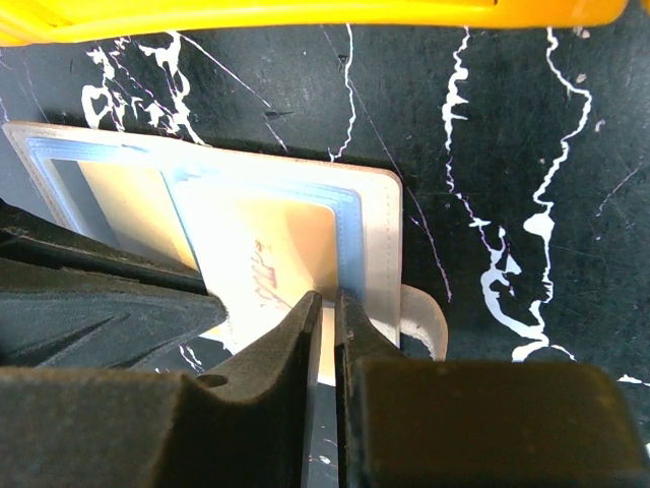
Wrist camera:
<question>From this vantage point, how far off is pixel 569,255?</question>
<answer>0.109 meters</answer>
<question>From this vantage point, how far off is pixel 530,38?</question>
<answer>0.086 meters</answer>
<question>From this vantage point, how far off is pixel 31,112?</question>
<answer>0.176 meters</answer>
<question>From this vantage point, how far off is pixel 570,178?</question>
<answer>0.098 meters</answer>
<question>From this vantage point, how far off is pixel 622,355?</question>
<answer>0.119 meters</answer>
